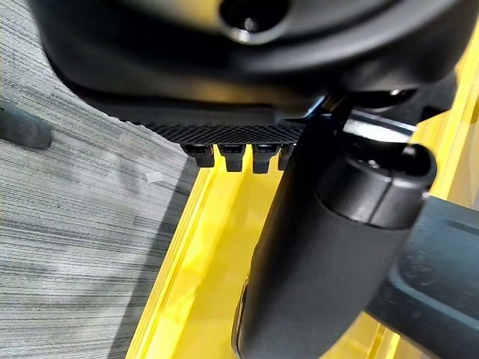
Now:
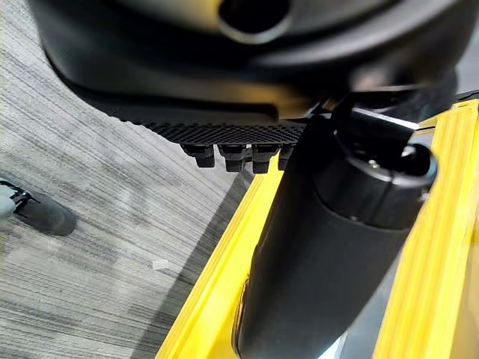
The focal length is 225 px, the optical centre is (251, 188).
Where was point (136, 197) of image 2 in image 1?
hidden
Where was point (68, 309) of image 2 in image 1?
[71, 222]
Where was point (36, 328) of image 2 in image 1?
[43, 242]
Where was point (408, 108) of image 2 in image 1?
on the gripper
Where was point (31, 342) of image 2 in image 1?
[42, 255]
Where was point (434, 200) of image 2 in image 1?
hidden
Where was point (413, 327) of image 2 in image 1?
hidden
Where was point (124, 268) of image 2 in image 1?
[119, 181]
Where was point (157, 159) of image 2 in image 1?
hidden
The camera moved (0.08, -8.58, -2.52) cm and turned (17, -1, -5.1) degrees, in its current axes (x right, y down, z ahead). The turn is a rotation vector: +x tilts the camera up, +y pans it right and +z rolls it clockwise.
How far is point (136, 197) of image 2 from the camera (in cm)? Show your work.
In image 1: hidden, so can't triangulate
Depth ≈ 58.8 cm
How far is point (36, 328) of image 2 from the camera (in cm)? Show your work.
In image 1: (43, 242)
Lens distortion: too large to triangulate
Depth ≈ 47.5 cm
